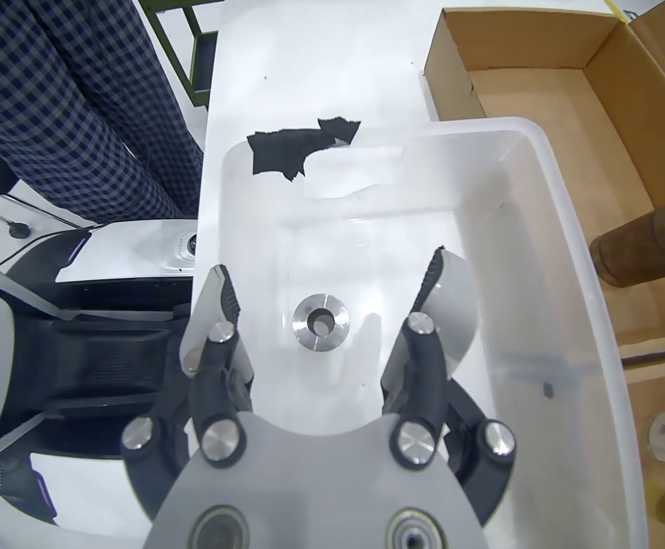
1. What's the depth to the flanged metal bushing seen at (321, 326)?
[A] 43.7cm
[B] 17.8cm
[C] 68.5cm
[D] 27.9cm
[B] 17.8cm
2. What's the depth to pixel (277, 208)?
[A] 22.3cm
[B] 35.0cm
[A] 22.3cm
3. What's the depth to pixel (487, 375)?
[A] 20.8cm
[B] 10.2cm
[A] 20.8cm
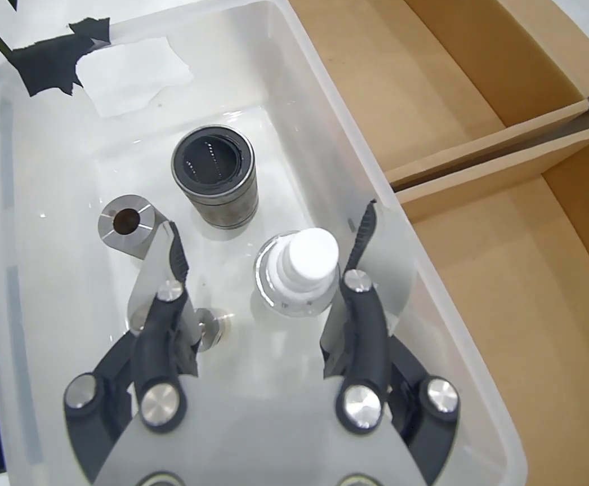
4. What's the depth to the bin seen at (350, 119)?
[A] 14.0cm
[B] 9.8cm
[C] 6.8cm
[A] 14.0cm
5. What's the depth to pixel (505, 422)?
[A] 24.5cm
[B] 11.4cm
[B] 11.4cm
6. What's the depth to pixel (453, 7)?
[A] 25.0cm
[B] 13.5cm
[A] 25.0cm
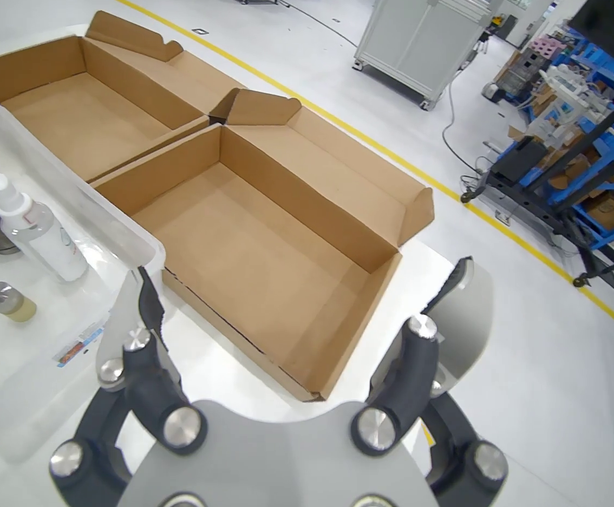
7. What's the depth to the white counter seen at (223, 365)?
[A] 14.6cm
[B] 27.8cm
[B] 27.8cm
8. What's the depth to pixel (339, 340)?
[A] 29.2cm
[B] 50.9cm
[A] 29.2cm
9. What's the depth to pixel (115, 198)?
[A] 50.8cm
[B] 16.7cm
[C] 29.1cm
[C] 29.1cm
